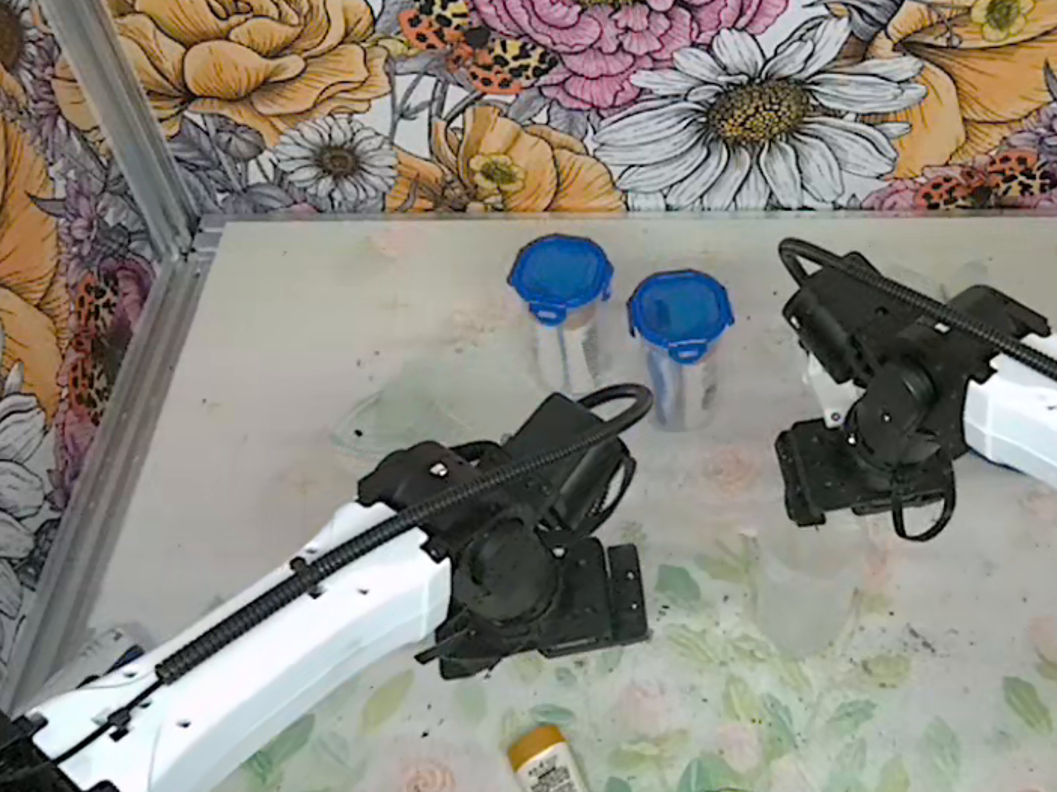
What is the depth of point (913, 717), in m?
0.898
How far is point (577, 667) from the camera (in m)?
0.915
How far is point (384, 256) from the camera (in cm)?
121.2
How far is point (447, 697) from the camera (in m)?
0.906
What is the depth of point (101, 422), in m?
1.123
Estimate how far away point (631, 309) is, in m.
0.977
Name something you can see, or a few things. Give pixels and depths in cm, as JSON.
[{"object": "blue lid on cup", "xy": [559, 274], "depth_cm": 99.8}]
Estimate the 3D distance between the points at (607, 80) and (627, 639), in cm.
60.7
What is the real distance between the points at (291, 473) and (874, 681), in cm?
54.0
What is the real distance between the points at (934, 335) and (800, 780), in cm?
41.8
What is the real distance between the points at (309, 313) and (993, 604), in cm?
71.2
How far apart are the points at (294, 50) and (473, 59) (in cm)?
17.2
